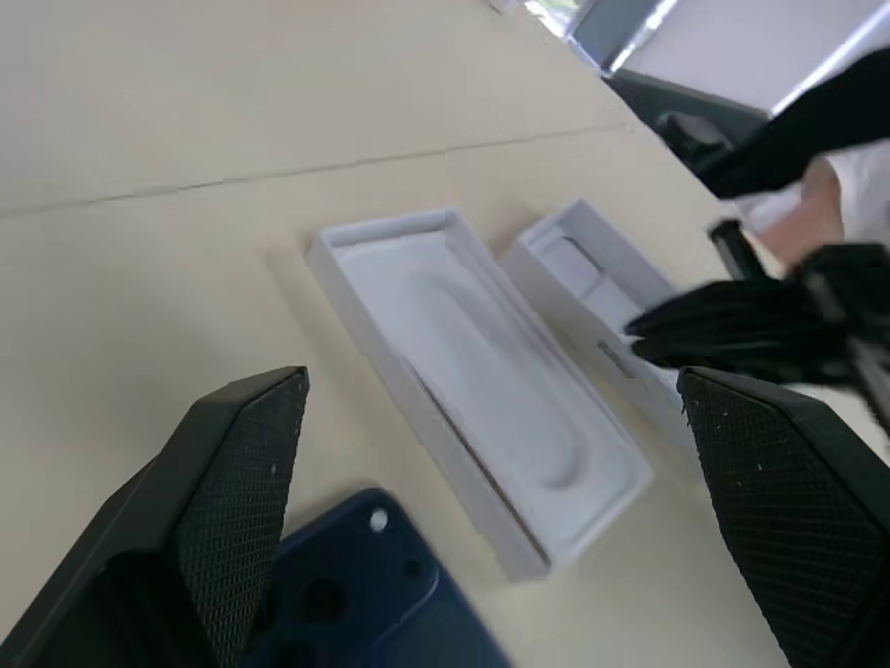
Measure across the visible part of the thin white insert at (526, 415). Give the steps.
True size ≈ 17.9 cm
Endpoints: (387, 235), (608, 521)
Size in pixels = √((608 − 387)² + (521 − 235)²) = 361 px
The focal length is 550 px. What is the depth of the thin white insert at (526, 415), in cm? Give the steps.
Distance from the camera = focal length × true size ÷ size in pixels = 550 × 17.9 ÷ 361 = 27.3 cm
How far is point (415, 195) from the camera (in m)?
0.323
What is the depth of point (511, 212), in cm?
36.5
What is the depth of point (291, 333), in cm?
23.1
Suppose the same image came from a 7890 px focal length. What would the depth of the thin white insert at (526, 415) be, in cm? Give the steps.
Distance from the camera = focal length × true size ÷ size in pixels = 7890 × 17.9 ÷ 361 = 391.2 cm
